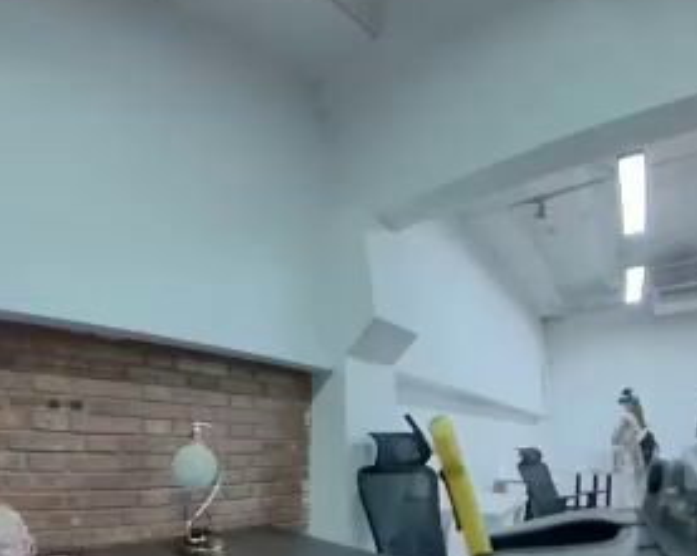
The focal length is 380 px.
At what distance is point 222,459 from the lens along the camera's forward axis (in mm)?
1197

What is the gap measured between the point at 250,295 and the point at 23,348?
2.632ft

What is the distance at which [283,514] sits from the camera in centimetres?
134.2

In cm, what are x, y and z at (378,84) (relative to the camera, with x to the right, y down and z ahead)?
(20.9, -105.5, 221.2)

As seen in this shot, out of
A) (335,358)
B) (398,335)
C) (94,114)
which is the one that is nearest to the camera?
(94,114)

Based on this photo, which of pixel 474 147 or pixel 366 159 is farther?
pixel 366 159

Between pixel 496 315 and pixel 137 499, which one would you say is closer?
pixel 137 499

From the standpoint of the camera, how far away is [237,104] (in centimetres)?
173.4

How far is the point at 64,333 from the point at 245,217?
2.701ft

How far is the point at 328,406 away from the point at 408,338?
0.522 metres

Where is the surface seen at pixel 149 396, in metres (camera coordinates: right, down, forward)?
(-0.615, 0.357, 1.049)

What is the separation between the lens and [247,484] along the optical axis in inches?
49.20

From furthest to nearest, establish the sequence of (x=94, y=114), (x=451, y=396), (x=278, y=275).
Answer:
(x=451, y=396), (x=278, y=275), (x=94, y=114)

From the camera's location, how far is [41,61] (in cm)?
100.1

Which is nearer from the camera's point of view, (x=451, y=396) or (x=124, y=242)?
(x=124, y=242)

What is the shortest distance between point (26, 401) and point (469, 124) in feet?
6.674

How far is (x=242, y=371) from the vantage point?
1404 millimetres

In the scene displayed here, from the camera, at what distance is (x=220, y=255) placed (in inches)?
52.13

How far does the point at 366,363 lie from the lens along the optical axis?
176.9cm

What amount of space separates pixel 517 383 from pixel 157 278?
13.898ft

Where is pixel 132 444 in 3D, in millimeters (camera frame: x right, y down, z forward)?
(-636, 488, 940)

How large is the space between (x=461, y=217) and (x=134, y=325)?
11.532 feet

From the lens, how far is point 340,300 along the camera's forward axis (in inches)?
68.28
